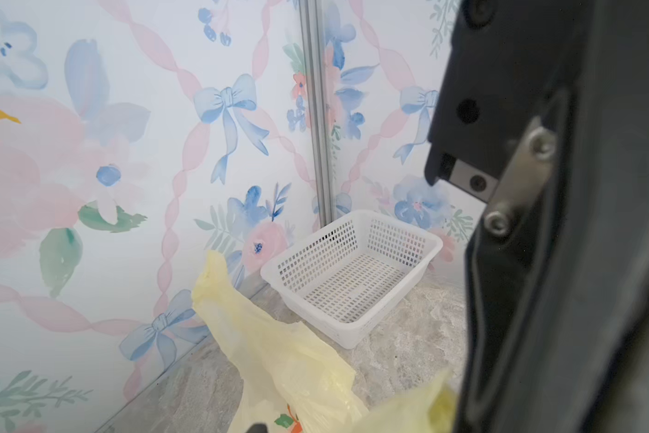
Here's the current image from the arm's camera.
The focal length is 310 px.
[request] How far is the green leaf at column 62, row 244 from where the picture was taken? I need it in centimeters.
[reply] 42.4 cm
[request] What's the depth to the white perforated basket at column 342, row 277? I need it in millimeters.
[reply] 773 mm
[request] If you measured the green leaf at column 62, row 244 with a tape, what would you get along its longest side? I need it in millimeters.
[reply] 79 mm
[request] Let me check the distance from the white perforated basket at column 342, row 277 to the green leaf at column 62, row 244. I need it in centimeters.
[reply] 50.9 cm
